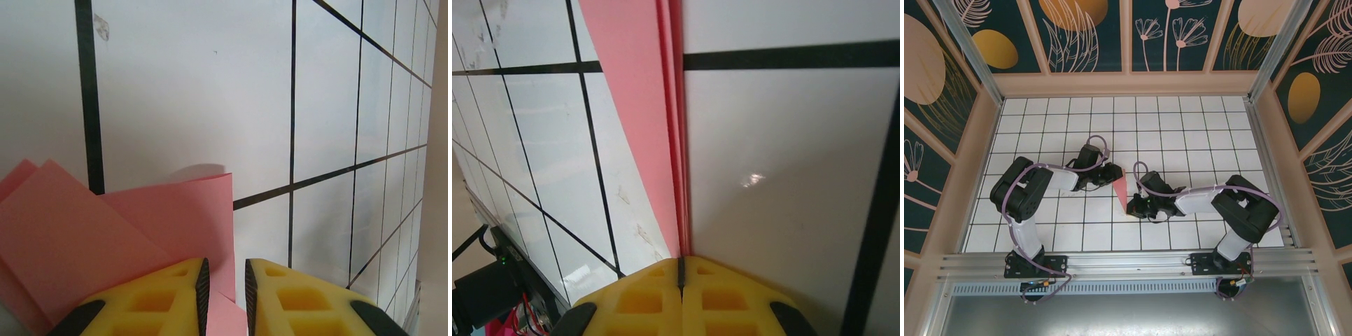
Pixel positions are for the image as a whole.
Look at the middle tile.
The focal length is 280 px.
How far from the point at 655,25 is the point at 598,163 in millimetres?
67

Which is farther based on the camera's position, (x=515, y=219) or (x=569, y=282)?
(x=515, y=219)

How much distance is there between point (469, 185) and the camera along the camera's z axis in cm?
50.1

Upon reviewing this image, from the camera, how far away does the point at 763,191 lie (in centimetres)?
6.6

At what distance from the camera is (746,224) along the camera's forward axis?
0.073m

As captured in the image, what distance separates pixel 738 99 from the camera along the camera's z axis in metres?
0.063

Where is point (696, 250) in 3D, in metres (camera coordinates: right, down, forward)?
(0.007, 0.026, 0.092)

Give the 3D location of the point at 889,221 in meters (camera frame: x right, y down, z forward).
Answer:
(0.039, 0.009, 0.049)

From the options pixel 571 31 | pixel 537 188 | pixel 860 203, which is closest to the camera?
pixel 860 203

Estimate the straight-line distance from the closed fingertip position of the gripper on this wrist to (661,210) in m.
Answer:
0.022

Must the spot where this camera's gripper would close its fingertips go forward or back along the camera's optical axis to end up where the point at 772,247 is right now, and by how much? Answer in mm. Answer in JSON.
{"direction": "back", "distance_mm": 23}

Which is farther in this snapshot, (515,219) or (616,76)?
(515,219)

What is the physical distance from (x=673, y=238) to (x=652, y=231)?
0.62 inches

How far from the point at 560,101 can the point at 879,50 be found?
120 millimetres

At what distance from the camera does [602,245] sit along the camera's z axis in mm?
149

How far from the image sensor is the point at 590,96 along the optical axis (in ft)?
0.351

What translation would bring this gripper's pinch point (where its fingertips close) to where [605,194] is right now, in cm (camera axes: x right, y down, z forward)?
(-3.4, -2.4, 3.2)

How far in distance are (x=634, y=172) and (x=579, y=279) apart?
13.8cm

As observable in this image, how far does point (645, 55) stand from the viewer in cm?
7.7

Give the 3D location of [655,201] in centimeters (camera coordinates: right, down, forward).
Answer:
(-0.7, 1.0, 9.6)

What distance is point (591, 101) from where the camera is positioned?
10.8 cm

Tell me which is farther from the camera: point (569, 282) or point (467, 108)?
point (467, 108)

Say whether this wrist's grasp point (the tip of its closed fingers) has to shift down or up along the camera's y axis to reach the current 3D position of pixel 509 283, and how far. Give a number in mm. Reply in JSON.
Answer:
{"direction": "down", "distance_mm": 100}

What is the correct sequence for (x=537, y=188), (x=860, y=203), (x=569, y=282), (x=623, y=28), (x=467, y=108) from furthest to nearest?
(x=467, y=108)
(x=569, y=282)
(x=537, y=188)
(x=623, y=28)
(x=860, y=203)

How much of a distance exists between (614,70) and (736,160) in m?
0.050

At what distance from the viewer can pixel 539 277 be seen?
307 mm

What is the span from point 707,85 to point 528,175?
0.184 metres
